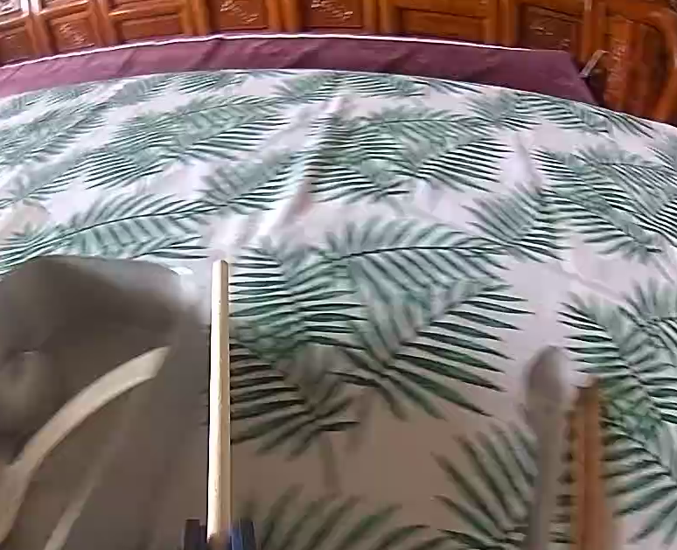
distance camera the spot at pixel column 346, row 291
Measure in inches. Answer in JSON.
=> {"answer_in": 12.6}
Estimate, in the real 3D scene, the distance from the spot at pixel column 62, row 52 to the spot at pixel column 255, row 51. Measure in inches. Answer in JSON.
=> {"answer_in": 25.8}
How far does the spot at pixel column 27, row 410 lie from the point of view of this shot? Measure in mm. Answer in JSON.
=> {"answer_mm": 239}
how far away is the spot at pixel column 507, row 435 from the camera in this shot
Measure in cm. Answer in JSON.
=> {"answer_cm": 24.6}
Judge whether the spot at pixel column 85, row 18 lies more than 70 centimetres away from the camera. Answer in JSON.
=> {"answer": true}
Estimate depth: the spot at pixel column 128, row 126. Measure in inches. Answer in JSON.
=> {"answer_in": 20.5}
